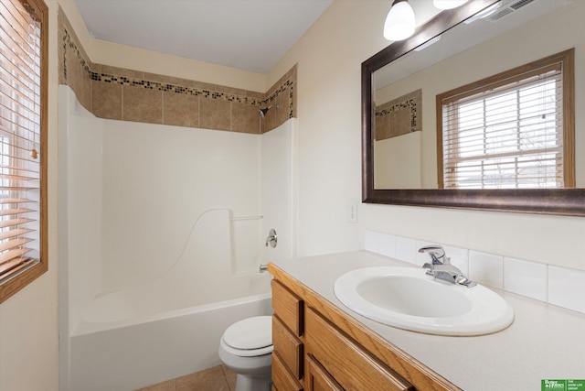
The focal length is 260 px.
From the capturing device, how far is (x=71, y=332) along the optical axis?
1.48 meters

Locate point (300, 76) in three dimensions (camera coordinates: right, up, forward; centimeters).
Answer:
(6, 95, 209)

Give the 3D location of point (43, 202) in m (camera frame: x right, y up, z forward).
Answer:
(-1.17, -0.03, 1.24)

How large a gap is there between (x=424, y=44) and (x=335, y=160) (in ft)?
2.49

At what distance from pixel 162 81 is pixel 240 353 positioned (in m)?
2.30

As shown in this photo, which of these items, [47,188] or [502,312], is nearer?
[502,312]

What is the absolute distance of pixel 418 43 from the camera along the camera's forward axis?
1093 mm

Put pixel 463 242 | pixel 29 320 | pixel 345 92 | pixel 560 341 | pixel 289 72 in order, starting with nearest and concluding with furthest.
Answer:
pixel 560 341 → pixel 463 242 → pixel 29 320 → pixel 345 92 → pixel 289 72

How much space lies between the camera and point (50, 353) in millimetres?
1343

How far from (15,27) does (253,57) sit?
167cm

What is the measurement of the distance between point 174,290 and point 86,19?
7.15 ft

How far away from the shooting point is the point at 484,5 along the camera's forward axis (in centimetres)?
85

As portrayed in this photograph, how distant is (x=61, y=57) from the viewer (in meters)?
1.48

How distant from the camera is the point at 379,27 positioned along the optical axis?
1306mm

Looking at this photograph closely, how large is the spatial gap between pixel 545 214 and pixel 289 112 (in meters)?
1.86

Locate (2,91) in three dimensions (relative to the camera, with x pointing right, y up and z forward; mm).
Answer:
(-1075, 386, 975)

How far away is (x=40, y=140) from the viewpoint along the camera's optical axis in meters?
1.24

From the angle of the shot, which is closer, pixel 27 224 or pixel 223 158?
pixel 27 224

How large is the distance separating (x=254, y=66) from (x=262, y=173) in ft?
3.49

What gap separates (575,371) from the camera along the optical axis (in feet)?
1.45

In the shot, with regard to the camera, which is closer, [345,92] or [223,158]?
[345,92]

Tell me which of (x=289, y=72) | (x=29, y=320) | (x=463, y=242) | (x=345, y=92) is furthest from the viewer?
(x=289, y=72)

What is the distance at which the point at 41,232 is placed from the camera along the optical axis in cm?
122
